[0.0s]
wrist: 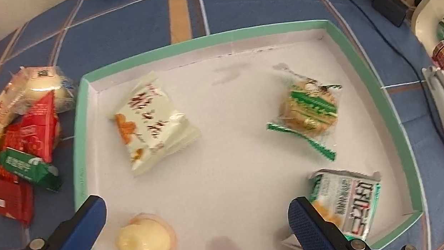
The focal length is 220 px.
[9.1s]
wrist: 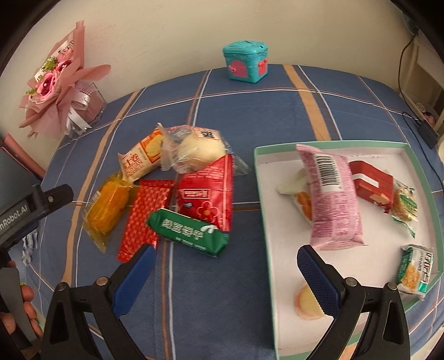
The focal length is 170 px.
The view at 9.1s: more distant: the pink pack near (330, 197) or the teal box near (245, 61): The teal box
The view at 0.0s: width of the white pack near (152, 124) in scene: 5.5 cm
